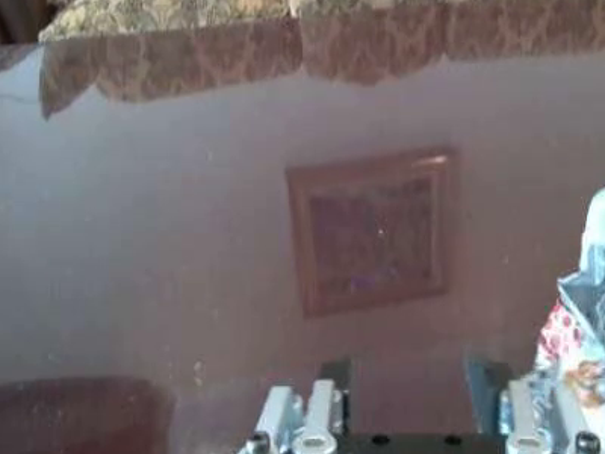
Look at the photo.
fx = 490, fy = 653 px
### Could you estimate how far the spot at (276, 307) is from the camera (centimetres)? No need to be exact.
~30 centimetres

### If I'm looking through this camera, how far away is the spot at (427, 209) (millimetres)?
~358 millimetres

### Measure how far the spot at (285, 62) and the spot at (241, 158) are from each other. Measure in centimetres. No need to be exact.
~20 centimetres

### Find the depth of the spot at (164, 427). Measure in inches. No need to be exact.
~10 inches

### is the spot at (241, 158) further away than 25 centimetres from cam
Yes

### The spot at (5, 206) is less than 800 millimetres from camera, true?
Yes

